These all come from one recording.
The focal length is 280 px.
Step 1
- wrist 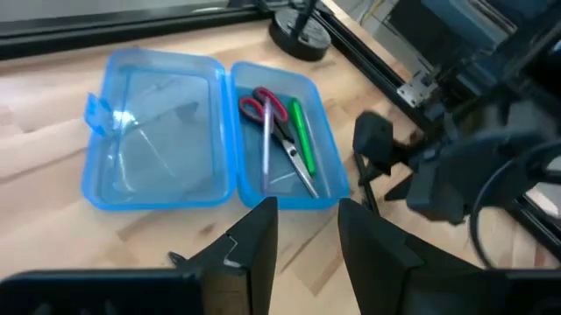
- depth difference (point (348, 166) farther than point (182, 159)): 108 millimeters
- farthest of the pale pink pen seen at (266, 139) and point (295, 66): Point (295, 66)
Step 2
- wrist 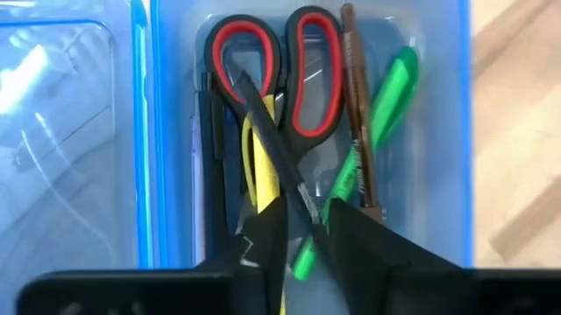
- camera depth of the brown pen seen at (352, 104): 148 millimeters
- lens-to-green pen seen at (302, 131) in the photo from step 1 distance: 419 millimeters
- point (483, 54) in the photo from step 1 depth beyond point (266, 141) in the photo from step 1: 108 millimeters
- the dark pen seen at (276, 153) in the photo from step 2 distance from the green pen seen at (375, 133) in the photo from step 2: 57 millimeters
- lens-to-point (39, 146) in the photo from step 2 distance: 150 millimeters
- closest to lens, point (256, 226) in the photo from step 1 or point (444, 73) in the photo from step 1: Point (256, 226) in the photo from step 1
